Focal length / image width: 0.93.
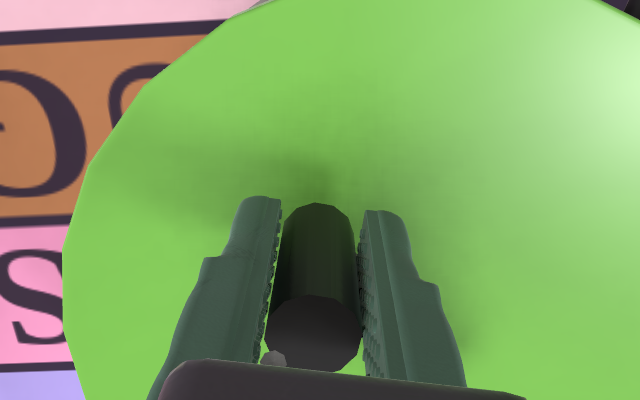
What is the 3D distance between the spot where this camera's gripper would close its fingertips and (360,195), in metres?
0.029

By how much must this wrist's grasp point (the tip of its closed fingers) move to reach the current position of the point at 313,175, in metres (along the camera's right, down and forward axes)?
(-0.002, -0.016, 0.022)

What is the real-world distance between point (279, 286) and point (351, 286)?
17 mm

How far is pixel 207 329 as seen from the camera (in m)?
0.105

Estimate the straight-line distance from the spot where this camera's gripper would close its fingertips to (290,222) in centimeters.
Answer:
0.9

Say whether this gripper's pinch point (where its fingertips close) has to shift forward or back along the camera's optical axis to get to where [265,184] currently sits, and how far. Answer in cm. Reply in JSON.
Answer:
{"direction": "forward", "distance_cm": 2.3}

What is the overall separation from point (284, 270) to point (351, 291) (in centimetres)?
1.8

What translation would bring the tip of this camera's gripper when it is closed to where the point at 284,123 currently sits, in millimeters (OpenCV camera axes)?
(-11, -32, 15)

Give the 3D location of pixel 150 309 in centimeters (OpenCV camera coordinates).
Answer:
(-6.0, 3.9, 21.1)

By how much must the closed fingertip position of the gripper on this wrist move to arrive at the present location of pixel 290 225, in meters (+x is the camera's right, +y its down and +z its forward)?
(-0.008, -0.001, 0.001)

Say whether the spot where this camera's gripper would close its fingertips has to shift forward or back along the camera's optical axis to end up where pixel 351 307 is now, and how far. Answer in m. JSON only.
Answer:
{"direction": "back", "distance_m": 0.036}

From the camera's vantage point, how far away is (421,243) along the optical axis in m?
0.199

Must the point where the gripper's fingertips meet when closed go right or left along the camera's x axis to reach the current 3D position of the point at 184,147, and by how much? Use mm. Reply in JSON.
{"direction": "left", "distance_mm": 42}

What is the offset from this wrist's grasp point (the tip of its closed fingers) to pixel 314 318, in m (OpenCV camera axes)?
(-0.001, 0.017, -0.037)

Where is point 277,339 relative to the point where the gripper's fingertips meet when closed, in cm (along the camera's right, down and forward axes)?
(-0.9, 2.3, -3.4)

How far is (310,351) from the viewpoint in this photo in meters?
0.135

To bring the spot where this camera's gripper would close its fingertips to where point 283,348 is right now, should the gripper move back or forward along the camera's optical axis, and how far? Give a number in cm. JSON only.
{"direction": "back", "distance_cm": 3.3}

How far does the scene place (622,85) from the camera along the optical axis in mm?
178

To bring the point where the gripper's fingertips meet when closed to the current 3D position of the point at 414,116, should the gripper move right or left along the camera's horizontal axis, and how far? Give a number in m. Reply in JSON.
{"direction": "right", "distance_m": 0.029}

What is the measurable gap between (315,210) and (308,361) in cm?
4.9
